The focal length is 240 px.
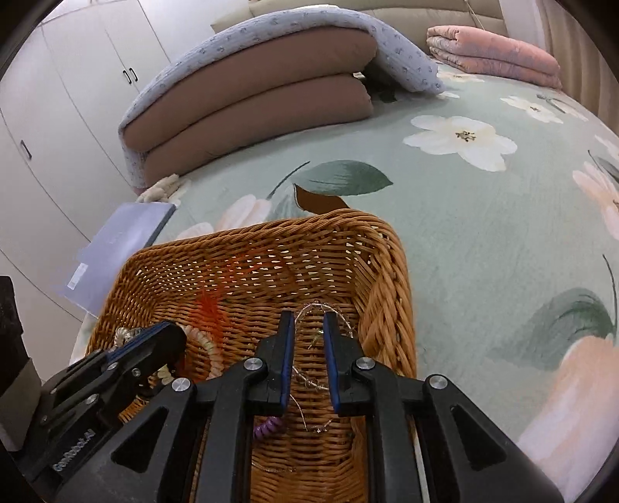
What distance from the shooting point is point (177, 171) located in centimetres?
49.9

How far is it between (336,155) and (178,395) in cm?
35.0

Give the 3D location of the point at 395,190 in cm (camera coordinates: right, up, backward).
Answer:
(9.8, 7.4, -24.6)

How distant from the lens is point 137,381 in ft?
0.289

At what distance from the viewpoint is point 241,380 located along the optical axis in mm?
68

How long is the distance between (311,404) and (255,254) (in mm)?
114

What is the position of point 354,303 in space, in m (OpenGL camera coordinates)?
(0.033, -0.033, -0.167)

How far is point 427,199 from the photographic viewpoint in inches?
8.78

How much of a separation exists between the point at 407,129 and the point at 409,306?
35.0cm

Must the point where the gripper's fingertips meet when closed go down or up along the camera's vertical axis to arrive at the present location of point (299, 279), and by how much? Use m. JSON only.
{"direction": "up", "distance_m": 0.020}

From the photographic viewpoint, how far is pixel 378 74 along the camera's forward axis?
405mm

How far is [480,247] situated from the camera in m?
0.170

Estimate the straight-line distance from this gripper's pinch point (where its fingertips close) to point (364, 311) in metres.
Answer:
0.045

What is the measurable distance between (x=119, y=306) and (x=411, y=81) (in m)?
0.639

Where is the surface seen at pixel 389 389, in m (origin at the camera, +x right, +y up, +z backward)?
(0.026, -0.041, -0.063)

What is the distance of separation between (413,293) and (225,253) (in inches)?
5.98

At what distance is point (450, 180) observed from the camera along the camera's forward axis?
0.231m

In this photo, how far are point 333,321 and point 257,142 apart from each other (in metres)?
0.473

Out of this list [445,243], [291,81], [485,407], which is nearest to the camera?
[485,407]

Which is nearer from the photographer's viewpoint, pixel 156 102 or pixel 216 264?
pixel 216 264

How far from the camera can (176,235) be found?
341 mm

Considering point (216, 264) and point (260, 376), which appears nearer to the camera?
point (260, 376)

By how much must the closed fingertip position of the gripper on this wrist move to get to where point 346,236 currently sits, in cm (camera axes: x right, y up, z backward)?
(2.3, 5.0, -2.1)

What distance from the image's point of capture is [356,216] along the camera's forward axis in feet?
0.481

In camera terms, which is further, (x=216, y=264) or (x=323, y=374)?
(x=216, y=264)

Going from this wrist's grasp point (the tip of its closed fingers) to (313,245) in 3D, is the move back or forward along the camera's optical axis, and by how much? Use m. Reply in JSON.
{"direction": "forward", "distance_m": 0.033}

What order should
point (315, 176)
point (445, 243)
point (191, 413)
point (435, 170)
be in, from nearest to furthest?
point (191, 413), point (445, 243), point (435, 170), point (315, 176)
